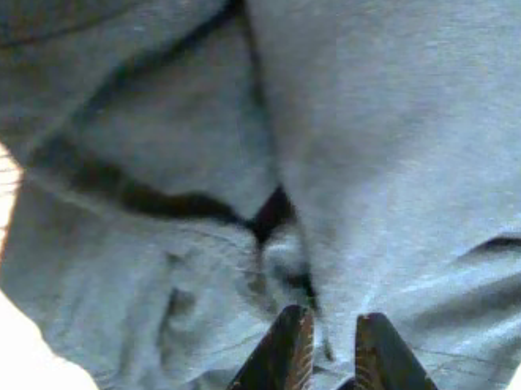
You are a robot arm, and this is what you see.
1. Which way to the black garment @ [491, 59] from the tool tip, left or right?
Right, that's it.
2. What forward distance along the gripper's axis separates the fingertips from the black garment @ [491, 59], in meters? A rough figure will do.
0.06 m along the approach axis.
